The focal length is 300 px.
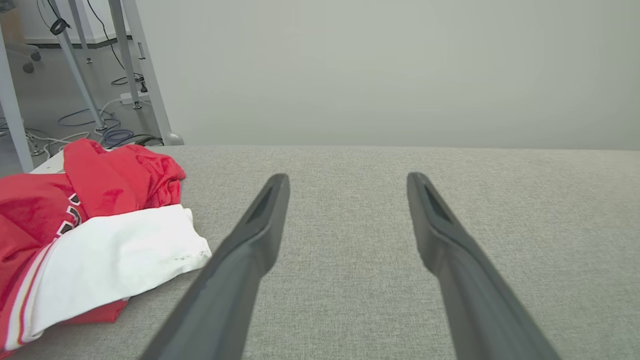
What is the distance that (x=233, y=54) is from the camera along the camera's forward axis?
24.12 inches

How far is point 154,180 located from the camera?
13.63 inches

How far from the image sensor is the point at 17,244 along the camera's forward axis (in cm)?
21.8

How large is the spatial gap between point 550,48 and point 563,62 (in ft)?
0.147

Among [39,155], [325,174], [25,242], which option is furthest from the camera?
[39,155]

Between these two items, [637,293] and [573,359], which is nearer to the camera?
[573,359]

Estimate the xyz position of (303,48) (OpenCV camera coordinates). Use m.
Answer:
(-0.033, -0.266, 0.590)

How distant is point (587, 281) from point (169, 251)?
1.172 ft

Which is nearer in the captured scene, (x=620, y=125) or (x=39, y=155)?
(x=620, y=125)

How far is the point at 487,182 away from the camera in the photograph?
0.367 m

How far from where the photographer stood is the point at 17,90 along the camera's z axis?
1739 mm

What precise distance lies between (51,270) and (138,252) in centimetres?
5.3

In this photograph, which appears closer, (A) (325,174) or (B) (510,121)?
(A) (325,174)

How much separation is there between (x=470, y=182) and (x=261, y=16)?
1.575 ft

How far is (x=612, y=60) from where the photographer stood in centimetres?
53.8

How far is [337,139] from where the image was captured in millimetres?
708

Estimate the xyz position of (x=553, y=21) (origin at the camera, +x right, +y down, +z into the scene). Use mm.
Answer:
(438, -297, 511)

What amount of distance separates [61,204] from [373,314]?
274mm

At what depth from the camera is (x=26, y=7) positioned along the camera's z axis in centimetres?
229.6

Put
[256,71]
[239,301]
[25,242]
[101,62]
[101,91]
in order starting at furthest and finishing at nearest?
[101,62]
[101,91]
[256,71]
[25,242]
[239,301]

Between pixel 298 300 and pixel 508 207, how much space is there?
25.2cm

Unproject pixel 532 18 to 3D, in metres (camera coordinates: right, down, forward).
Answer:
(0.396, -0.301, 0.513)

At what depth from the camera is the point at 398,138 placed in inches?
27.24
